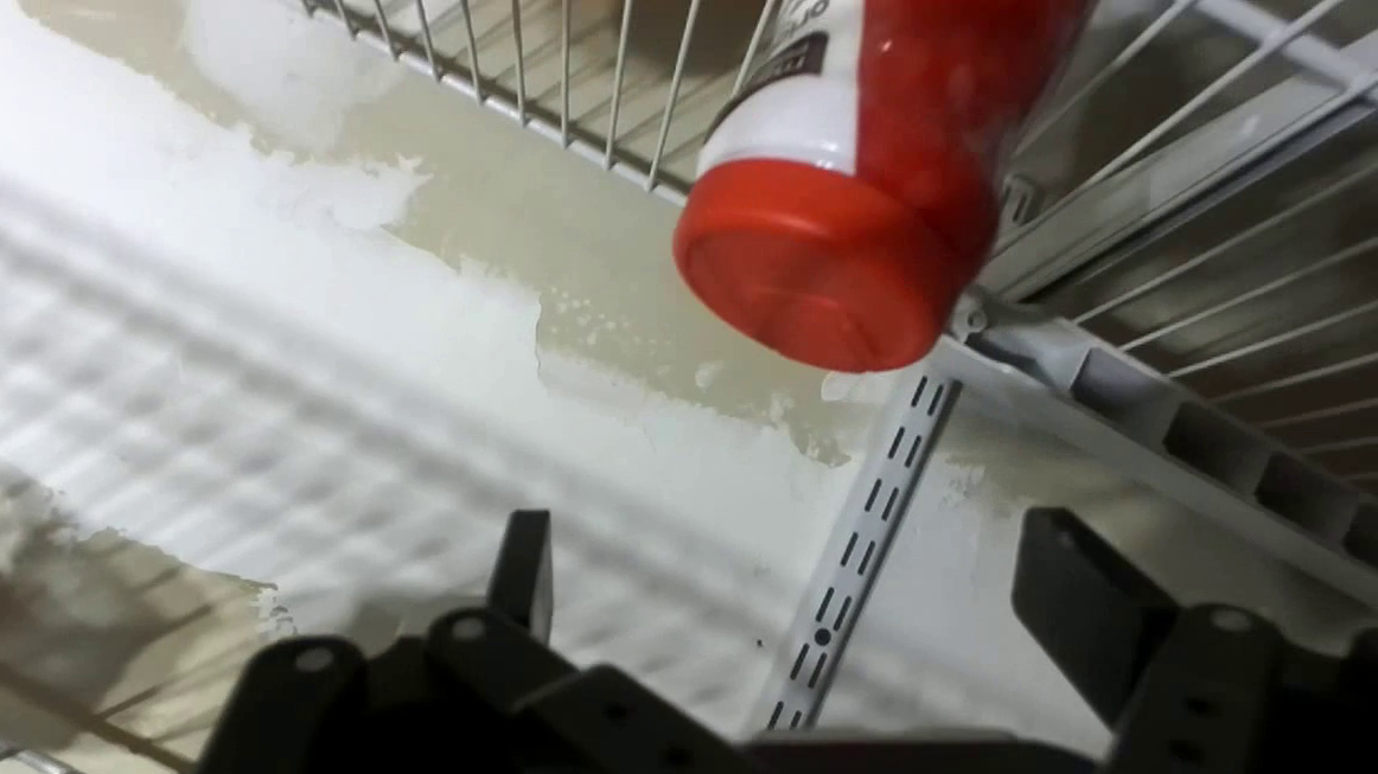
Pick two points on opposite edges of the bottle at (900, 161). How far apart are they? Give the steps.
Real span ~ 5.8 cm
Endpoints: (738, 93), (999, 203)
Span in pixels = sqrt((999 - 738)**2 + (203 - 93)**2) = 283 px
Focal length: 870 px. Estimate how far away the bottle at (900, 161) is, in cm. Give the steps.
Distance = focal length * real span / span in pixels = 870 * 5.8 / 283 = 17.8 cm
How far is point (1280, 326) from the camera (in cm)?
32.1
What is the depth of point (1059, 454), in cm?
46.3
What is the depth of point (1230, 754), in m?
0.084
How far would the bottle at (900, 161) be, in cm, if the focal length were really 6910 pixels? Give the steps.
Distance = focal length * real span / span in pixels = 6910 * 5.8 / 283 = 141.6 cm
